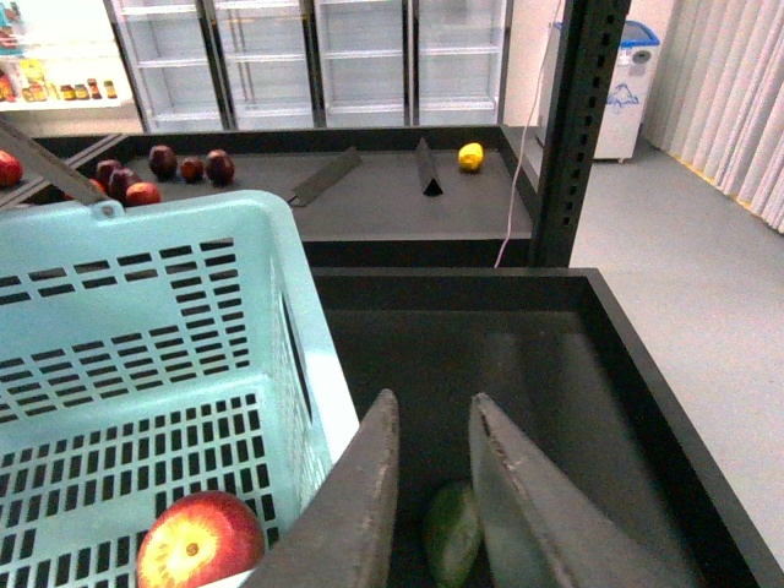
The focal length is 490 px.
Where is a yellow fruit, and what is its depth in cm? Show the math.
Position in the image: (472, 154)
Edge pixels: (471, 142), (471, 173)
Size in pixels = 173 − 142 = 31 px
Actual size ≈ 8.4 cm
Distance = focal length × actual size ÷ size in pixels = 490 × 8.4 ÷ 31 = 132.8 cm
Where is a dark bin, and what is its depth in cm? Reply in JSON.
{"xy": [613, 369], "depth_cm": 67.2}
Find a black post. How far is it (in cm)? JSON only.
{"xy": [588, 123], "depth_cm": 69.5}
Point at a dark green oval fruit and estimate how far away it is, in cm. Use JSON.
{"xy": [453, 533], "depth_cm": 45.7}
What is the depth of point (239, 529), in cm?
32.2
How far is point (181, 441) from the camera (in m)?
0.435
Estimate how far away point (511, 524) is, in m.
0.076
